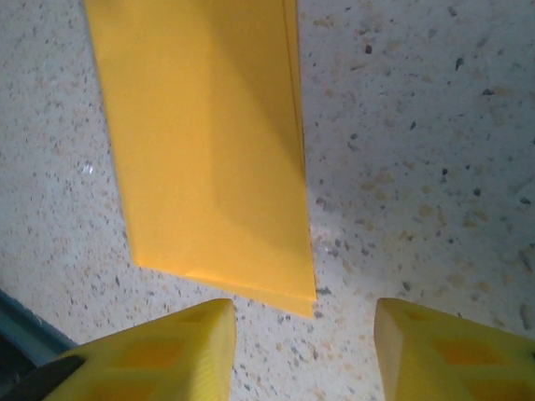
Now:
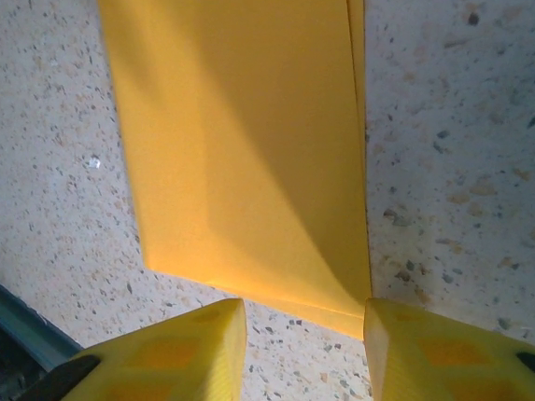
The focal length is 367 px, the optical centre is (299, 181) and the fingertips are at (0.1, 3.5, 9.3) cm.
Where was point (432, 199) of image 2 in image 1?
[350, 187]
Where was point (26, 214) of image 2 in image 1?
[25, 219]
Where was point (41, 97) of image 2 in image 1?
[42, 112]
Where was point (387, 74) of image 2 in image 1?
[312, 90]
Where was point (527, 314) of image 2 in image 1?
[422, 277]
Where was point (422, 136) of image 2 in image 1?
[339, 138]
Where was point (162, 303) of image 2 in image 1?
[146, 293]
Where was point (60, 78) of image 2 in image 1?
[58, 95]
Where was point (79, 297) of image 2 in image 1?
[72, 294]
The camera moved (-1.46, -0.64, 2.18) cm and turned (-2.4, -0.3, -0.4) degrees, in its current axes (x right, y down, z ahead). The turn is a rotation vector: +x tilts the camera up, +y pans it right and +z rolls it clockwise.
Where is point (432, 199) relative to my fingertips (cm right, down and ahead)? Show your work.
Match in image 1: (350, 187)
Lens distortion: small
Corrected for the turn = (350, 187) rotated by (2.4, 0.3, 0.4) degrees = (352, 172)
Shift in x = 352 − 432 = -80 px
Pixels from centre = 352 − 299 = 53 px
Depth = (focal length × move right − pixels from centre × move ahead) ÷ shift = (367 × (-1.46) − 53 × 2.18) ÷ (-80) = (-535.82 − 115.54) ÷ (-80) = -651.36 ÷ (-80) = 8.1 cm
Right of the camera = (x − centre x) × depth ÷ focal length = (432 − 299) × 8.1 ÷ 367 = 2.9 cm
Down from the camera = (y − centre y) × depth ÷ focal length = (199 − 181) × 8.1 ÷ 367 = 0.4 cm
Offset = (right, down, depth) − fingertips = (2.9, 0.4, 8.1) − (0.1, 3.5, 9.3) = (2.8, -3.1, -1.2) cm
If I closed now, would that point be between the fingertips? no
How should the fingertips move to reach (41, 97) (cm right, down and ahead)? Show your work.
Match in image 1: (42, 112)
Lens distortion: small
Corrected for the turn = (42, 112) rotated by (2.4, 0.3, 0.4) degrees = (43, 94)
Shift in y = 94 − 97 = -3 px, too small to triangulate
Estimated depth ≈ 17.1 cm
Right of the camera ≈ -12.2 cm
Down from the camera ≈ -4.0 cm
Offset = (right, down, depth) − fingertips = (-12.2, -4.0, 17.1) − (0.1, 3.5, 9.3) = (-12.3, -7.5, 7.8) cm
If I closed now, would that point be between the fingertips? no
